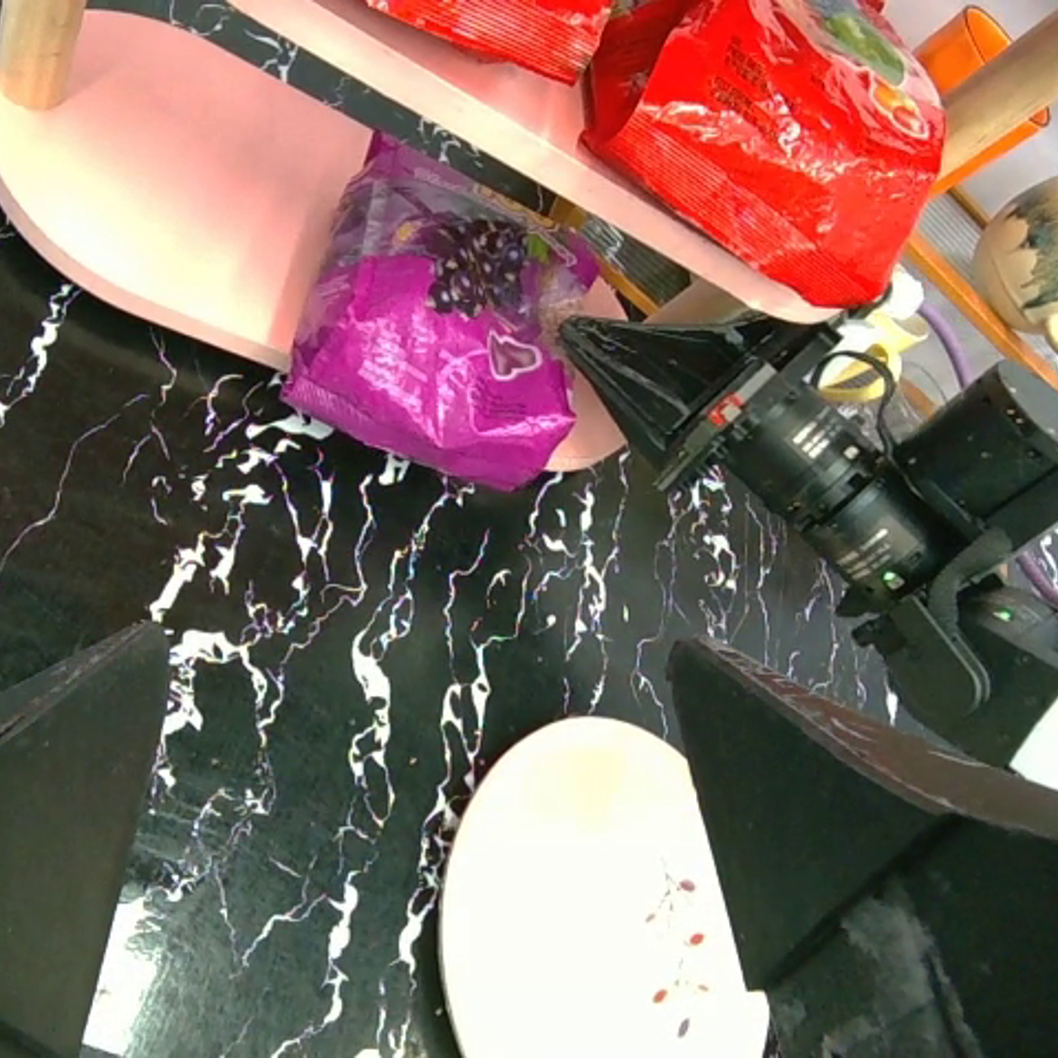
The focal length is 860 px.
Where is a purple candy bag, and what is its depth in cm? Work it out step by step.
Position in the image: (441, 298)
Edges: (323, 263), (567, 385)
Size in the image = sqrt((567 - 323)^2 + (385 - 263)^2) = 273 px
Physical size: about 12.9 cm
Distance from the camera = focal length * physical size / size in the image = 860 * 12.9 / 273 = 40.6 cm
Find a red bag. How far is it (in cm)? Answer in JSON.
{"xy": [779, 120], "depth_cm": 27.8}
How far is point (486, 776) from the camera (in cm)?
42.1
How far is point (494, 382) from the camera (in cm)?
39.7
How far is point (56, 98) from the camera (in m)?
0.39
